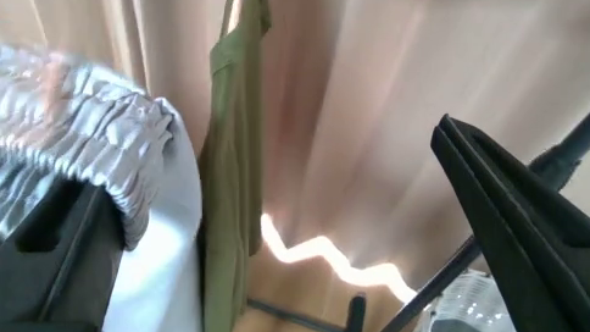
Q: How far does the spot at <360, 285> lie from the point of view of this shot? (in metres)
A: I'd estimate 1.09 metres.
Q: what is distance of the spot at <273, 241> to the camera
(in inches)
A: Somewhere near 44 inches.
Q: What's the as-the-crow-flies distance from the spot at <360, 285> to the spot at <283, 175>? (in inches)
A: They're about 16 inches apart.
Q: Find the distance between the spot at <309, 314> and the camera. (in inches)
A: Approximately 40 inches.
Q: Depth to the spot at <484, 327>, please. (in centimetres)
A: Somewhere near 67 centimetres.
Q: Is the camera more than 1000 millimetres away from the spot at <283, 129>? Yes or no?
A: No.
